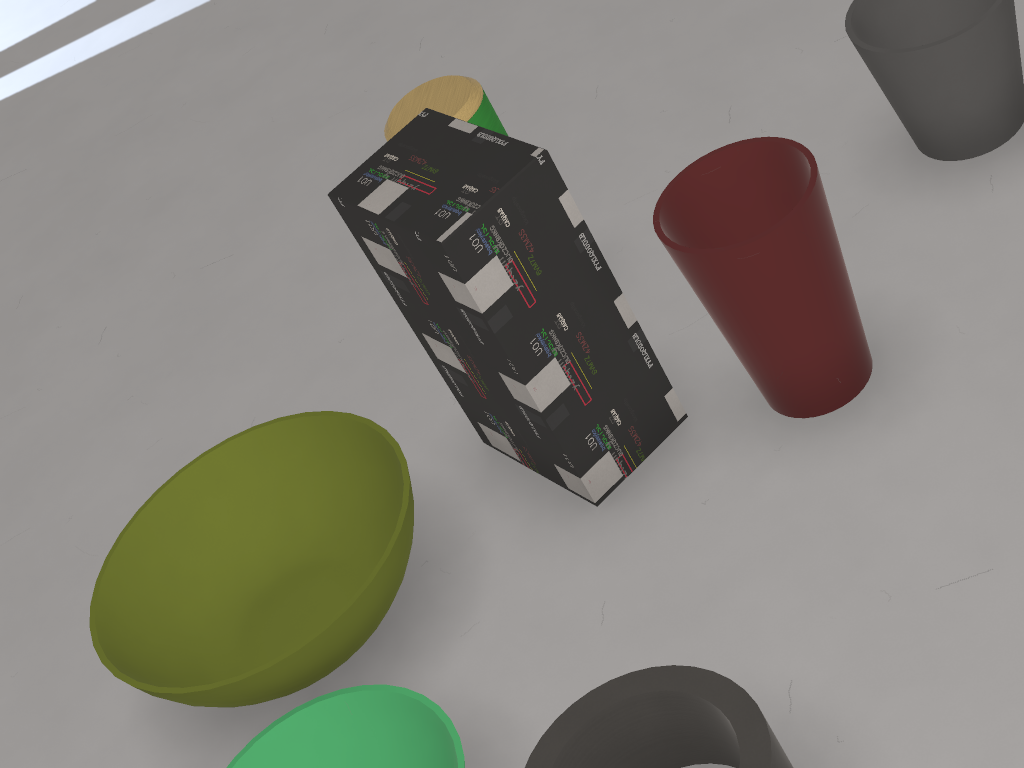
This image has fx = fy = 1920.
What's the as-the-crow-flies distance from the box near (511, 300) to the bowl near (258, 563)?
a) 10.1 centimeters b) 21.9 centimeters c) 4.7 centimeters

b) 21.9 centimeters

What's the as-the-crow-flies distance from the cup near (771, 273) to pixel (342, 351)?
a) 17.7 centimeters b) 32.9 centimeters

b) 32.9 centimeters

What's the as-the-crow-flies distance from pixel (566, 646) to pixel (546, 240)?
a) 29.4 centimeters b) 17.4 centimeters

b) 17.4 centimeters

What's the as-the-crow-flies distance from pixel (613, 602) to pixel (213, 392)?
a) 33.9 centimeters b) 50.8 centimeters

a) 33.9 centimeters

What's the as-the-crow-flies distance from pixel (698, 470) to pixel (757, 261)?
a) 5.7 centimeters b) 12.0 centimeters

b) 12.0 centimeters

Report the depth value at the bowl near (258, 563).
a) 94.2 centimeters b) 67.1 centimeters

a) 94.2 centimeters

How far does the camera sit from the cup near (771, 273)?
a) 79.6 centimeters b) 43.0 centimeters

a) 79.6 centimeters

